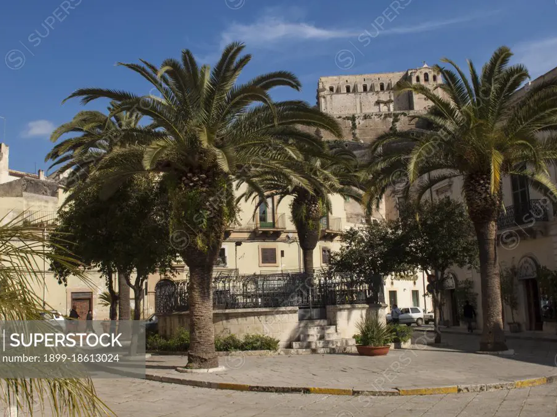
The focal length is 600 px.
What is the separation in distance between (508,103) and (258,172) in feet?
26.1

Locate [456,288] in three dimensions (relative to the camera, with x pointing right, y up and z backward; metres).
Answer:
(10.81, -4.87, -36.30)

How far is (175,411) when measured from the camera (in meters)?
10.3

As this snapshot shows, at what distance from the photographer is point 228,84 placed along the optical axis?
14.7m

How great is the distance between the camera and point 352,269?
24.8 meters

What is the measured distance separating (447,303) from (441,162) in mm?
20889

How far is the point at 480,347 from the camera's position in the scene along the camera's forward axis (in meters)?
18.8

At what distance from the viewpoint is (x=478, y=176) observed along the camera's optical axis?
18.3 meters

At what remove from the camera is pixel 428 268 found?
82.5 feet

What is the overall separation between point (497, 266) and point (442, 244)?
14.0ft

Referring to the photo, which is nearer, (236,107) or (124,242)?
(236,107)

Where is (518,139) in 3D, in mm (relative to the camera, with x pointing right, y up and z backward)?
(6826, 1964, -16991)

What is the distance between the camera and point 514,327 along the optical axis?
31018 mm

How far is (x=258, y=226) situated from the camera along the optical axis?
147 feet

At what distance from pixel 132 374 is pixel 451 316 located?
2676 centimetres

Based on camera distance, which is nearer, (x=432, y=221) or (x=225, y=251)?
(x=432, y=221)

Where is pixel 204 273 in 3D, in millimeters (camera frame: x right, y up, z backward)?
(-1886, -1645, -15202)

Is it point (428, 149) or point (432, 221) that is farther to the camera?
point (432, 221)

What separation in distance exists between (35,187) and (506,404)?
4328cm

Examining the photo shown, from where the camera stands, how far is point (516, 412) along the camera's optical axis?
9.50m

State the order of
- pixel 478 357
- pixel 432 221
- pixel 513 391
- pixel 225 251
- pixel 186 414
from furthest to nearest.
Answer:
pixel 225 251, pixel 432 221, pixel 478 357, pixel 513 391, pixel 186 414

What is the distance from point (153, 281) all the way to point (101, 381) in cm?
3011

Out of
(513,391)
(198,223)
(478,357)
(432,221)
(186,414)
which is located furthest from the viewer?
(432,221)
